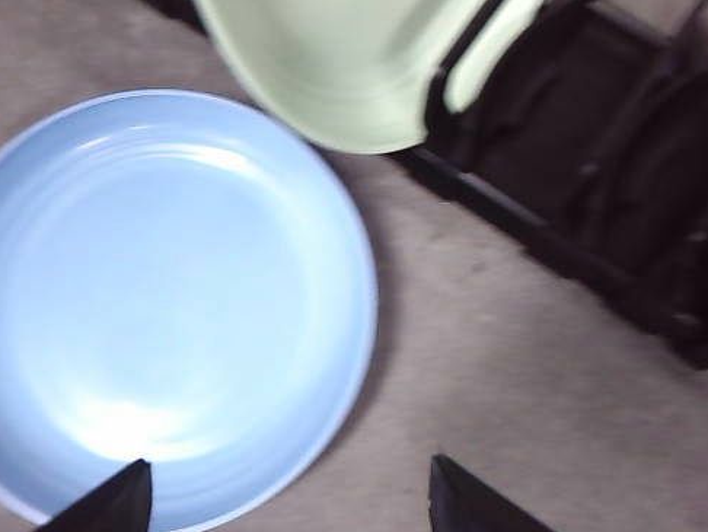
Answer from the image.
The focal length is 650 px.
L/R offset to the green plate at pixel (348, 48) from the tips? Reply in plain English.
Estimate: 2.6 centimetres to the right.
whats the distance to the dish rack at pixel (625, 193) from the gripper fingers
Reply in plain English.
23.8 centimetres away.
What distance is the blue plate at pixel (146, 309) from the robot's fingertips? Reply in plain English.
I'd put it at 20.3 centimetres.
